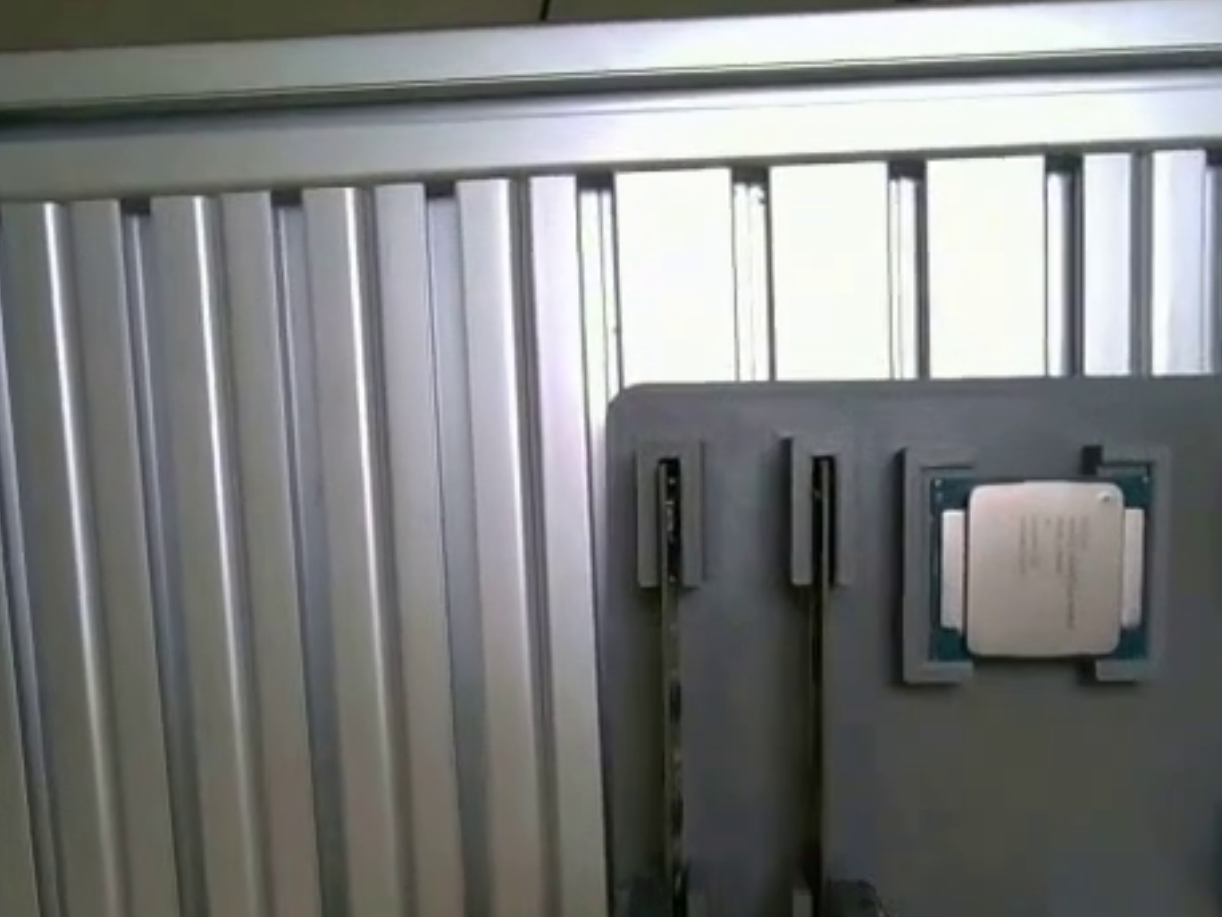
(1) To pick up the processor chip, how wide is it across?
Solution: I'd put it at 3.9 cm.
